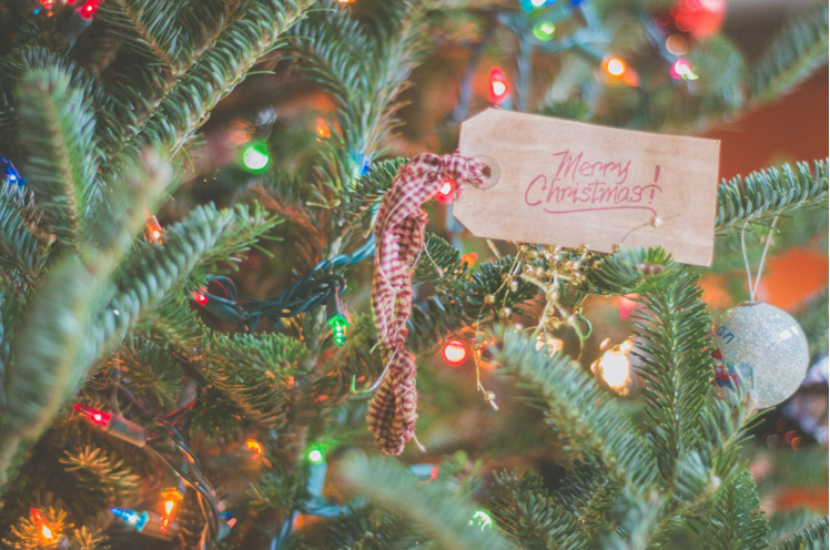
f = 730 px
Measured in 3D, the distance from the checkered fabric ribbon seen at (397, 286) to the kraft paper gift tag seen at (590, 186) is 10 centimeters.
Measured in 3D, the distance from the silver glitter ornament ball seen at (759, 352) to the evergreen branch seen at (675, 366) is 8 centimeters.
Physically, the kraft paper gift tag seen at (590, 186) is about 12 centimeters in length.
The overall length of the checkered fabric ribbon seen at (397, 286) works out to 14 centimeters.
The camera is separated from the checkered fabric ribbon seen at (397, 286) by 33 centimeters.
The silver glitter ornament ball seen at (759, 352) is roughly 5 centimeters across.
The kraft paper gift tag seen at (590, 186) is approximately 6 centimeters in width.
